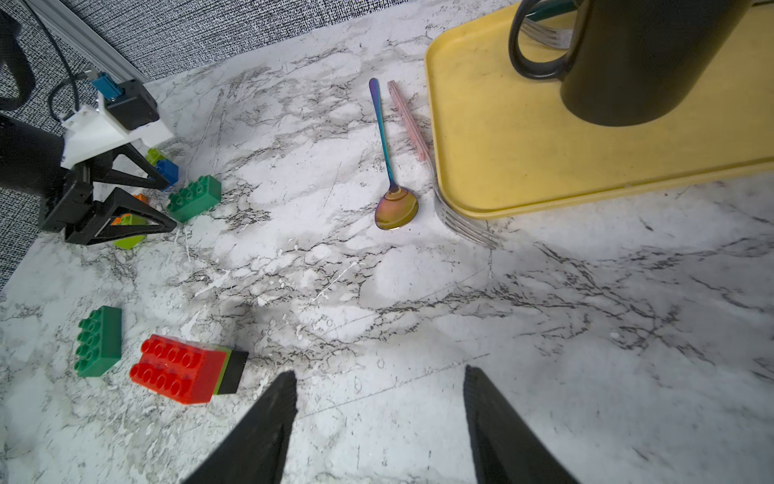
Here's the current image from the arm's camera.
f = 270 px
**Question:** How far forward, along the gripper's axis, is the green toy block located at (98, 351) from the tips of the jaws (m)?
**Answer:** Around 0.140 m.

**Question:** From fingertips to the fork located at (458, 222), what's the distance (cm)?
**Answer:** Around 14.2 cm.

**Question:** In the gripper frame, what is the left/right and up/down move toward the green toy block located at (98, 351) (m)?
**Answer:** 0.299 m to the left and 0.145 m down.

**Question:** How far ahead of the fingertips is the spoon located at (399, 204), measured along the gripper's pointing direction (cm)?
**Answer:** Around 16.0 cm.

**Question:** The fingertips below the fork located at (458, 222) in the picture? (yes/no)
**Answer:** Yes.

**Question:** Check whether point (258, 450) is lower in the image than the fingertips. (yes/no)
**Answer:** Yes.

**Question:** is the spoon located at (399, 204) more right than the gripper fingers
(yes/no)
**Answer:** Yes.

